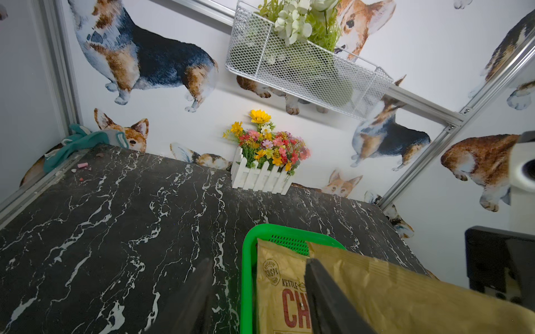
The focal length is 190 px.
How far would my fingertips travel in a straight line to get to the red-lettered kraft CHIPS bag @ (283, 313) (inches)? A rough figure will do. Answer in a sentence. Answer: The separation between the fingertips and the red-lettered kraft CHIPS bag @ (283, 313) measures 12 in.
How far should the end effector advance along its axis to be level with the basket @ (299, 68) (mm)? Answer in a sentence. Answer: For the fingertips to be even with the basket @ (299, 68), the arm must advance 392 mm.
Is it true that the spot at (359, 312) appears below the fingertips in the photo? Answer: Yes.
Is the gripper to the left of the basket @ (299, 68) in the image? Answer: yes
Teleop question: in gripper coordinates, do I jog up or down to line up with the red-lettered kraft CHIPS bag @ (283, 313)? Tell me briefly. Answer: It's down in the gripper's frame.
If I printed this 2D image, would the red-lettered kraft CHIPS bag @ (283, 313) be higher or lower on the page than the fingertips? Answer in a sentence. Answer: In the 2D image, the red-lettered kraft CHIPS bag @ (283, 313) appears lower than the fingertips.
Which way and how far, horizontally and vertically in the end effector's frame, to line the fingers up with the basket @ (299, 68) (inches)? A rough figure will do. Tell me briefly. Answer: The gripper should go 3 in right and 3 in up.
